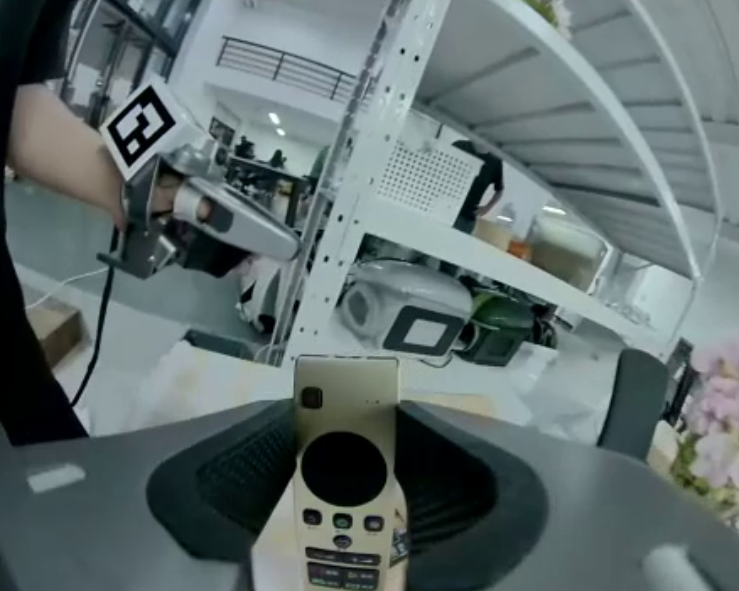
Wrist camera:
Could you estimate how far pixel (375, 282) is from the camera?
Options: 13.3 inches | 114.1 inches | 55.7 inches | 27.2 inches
27.2 inches
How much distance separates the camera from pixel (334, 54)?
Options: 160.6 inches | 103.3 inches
160.6 inches
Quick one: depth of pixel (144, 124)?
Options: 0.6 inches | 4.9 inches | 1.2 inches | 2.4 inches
4.9 inches
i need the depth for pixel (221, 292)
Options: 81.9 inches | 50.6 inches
50.6 inches
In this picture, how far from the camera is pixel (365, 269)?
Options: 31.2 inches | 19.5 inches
31.2 inches
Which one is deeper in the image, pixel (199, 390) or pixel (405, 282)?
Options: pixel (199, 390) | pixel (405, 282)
pixel (405, 282)
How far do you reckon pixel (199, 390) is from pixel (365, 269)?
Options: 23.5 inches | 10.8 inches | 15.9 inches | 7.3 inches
23.5 inches
